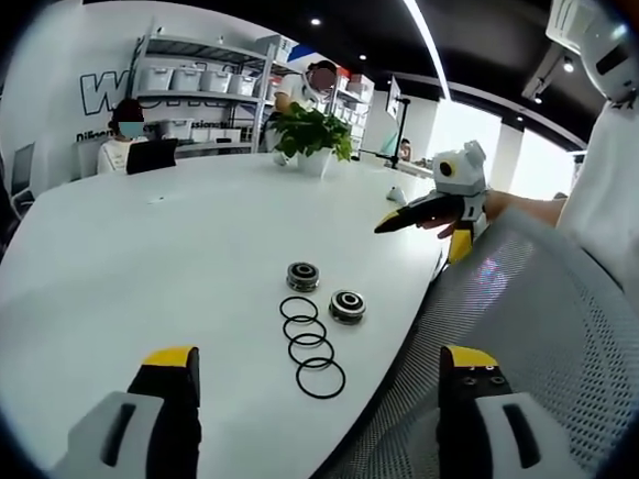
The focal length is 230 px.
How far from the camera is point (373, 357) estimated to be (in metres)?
0.208

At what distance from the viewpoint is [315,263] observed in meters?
0.349

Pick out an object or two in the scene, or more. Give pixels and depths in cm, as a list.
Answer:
- potted plant (311, 136): 86.5 cm
- wheels (301, 277): 27.9 cm

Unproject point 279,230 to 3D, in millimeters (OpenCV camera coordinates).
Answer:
(-74, -18, 433)

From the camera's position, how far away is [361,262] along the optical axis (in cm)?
37.5

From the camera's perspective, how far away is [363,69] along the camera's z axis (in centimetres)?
416.8

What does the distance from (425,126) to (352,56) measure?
8.068 ft

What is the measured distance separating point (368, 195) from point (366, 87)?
445.5cm

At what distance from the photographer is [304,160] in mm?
948

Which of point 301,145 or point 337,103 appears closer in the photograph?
point 301,145

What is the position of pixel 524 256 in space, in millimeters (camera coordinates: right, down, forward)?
(241, 19, 195)

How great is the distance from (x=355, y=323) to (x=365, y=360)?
5.2cm

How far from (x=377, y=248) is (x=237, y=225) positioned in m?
0.268

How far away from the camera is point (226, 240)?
365 millimetres

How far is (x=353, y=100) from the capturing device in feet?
13.436

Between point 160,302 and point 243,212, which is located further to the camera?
point 243,212

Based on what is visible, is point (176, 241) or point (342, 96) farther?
point (342, 96)

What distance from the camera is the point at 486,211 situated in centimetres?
30.7
